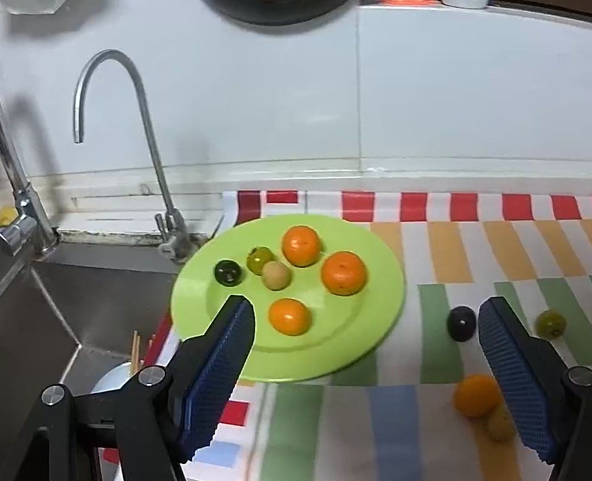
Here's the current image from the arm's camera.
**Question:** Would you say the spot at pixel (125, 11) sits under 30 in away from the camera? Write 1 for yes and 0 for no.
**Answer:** 1

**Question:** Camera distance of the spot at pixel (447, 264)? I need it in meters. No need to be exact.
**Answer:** 0.37 m or so.

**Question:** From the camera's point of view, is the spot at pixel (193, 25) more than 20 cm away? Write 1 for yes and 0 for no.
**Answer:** 1

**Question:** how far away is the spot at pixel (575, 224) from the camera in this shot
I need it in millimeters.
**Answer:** About 381 mm.

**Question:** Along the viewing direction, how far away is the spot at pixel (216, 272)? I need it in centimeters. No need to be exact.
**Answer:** The depth is 36 cm.

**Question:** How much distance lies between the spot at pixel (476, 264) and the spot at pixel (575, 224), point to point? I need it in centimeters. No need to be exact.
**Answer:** Just about 17 cm.

